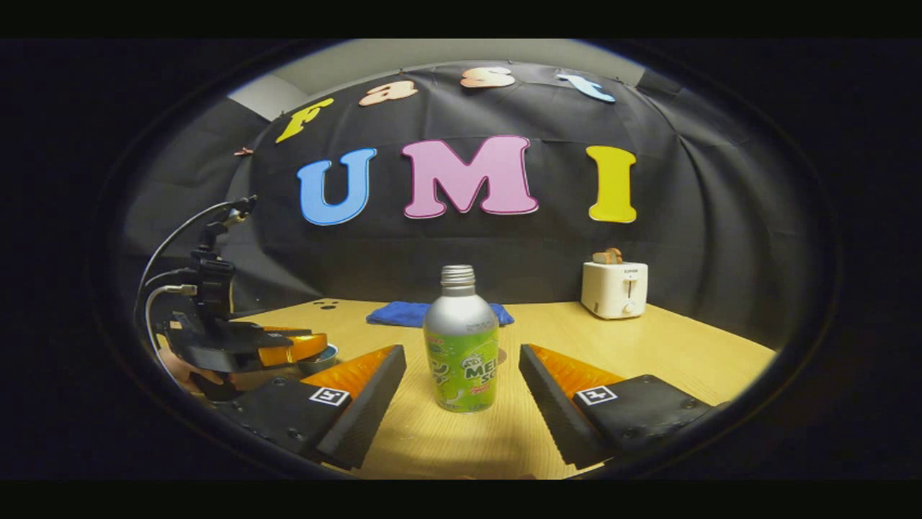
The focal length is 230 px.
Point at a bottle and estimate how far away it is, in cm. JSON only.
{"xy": [461, 353], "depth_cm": 16.8}
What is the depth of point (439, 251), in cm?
63.2
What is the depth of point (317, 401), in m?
0.062
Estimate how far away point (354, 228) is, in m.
0.634
